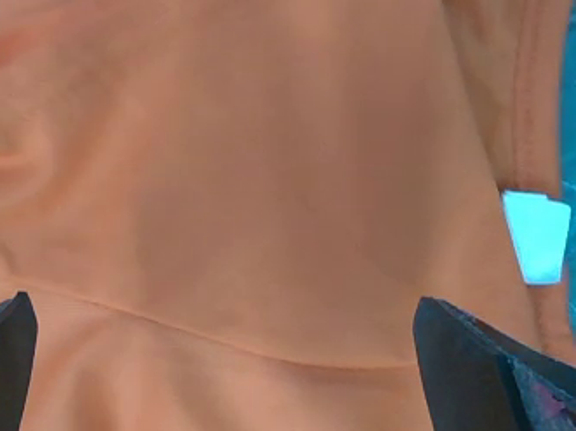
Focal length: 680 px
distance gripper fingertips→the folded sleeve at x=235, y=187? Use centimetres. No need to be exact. 7 cm
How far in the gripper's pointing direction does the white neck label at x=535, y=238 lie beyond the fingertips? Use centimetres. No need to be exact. 4 cm
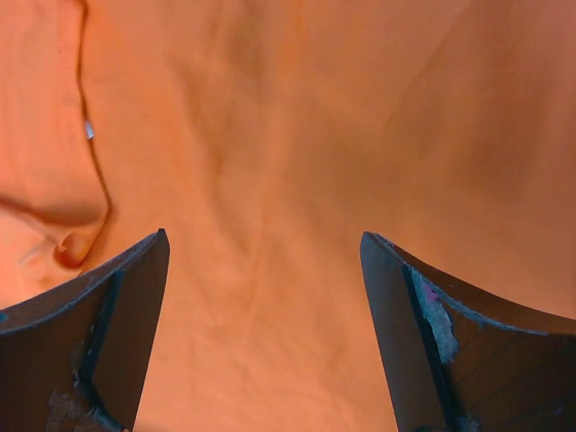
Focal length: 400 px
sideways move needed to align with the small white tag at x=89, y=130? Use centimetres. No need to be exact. left: 11 cm
